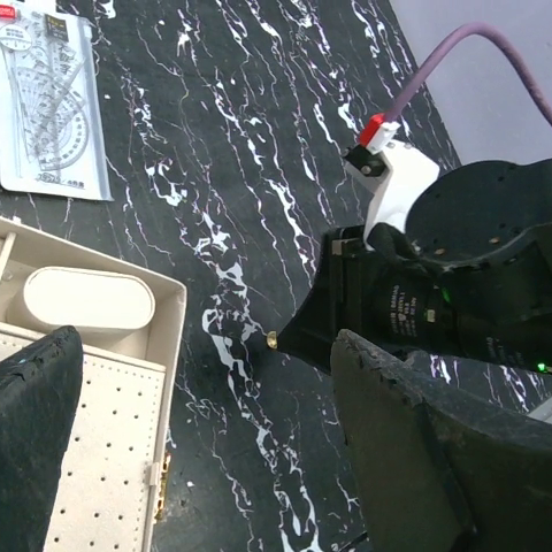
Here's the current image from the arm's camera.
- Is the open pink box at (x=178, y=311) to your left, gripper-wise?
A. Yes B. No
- A
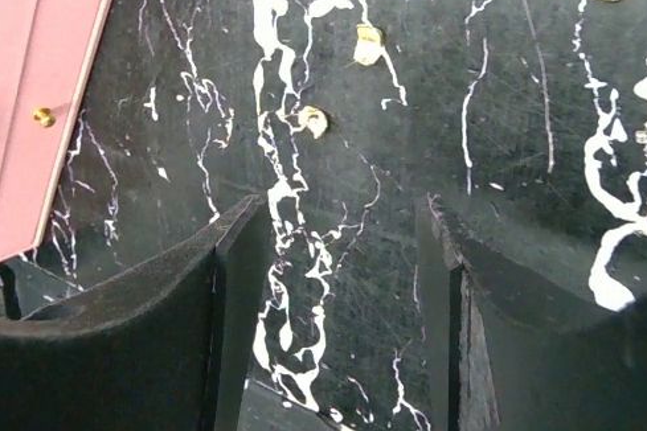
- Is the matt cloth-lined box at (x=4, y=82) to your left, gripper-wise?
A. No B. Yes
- B
